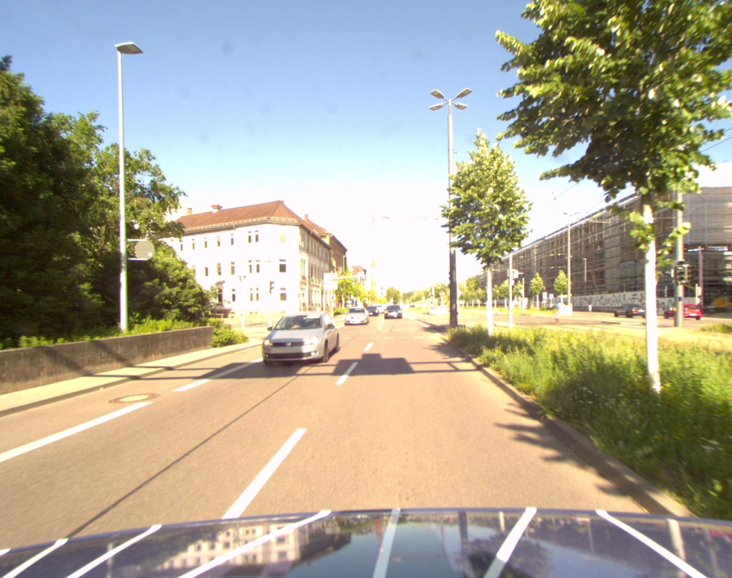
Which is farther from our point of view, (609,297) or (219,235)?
(609,297)

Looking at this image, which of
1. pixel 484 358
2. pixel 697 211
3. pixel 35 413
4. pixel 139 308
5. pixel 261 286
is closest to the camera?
pixel 35 413

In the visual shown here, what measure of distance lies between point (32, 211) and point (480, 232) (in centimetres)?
1396

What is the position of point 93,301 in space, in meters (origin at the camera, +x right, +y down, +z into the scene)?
(-7.31, 0.36, 11.46)

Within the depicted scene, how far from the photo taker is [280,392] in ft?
26.7

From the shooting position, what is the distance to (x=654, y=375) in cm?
480

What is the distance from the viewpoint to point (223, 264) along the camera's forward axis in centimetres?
5552

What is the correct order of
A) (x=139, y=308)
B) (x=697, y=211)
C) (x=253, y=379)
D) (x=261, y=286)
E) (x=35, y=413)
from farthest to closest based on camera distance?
(x=697, y=211), (x=261, y=286), (x=139, y=308), (x=253, y=379), (x=35, y=413)

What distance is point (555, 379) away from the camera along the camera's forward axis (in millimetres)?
5996

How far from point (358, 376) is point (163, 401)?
13.2ft

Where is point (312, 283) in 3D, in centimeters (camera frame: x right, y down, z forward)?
(-757, -64, 6007)

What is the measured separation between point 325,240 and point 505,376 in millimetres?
61240

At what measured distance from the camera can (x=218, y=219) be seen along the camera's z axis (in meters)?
59.8

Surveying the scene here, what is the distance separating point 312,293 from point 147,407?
53173 mm

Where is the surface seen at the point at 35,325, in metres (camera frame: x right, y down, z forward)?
(-7.62, 0.88, 9.92)

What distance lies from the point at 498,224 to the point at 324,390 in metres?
8.80

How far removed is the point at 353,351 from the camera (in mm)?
14667

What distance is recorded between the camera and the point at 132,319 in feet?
44.3

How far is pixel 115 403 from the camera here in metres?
7.91

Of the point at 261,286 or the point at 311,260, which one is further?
the point at 311,260

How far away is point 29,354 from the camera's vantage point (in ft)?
27.9

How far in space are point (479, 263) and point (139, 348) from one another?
36.5ft

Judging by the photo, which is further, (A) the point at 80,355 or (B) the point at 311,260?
(B) the point at 311,260
